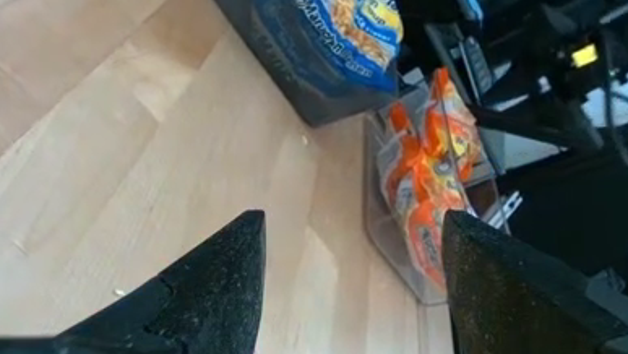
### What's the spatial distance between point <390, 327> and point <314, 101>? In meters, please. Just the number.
0.213

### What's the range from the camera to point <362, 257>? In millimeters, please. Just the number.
488

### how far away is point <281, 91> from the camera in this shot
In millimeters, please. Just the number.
470

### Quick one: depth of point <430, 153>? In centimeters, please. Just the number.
54.1

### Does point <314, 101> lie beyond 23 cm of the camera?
yes

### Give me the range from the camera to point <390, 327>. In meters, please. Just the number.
0.481

